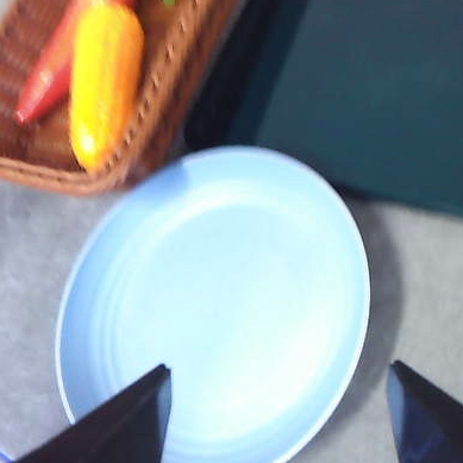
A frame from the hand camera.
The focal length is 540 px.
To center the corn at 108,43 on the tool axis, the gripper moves 118 millimetres left and 71 millimetres up.
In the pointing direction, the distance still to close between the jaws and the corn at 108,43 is 298 millimetres.
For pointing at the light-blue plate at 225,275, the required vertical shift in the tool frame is down.
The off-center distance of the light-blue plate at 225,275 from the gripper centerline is 33 millimetres left.
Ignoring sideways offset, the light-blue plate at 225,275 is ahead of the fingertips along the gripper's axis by 199 millimetres.
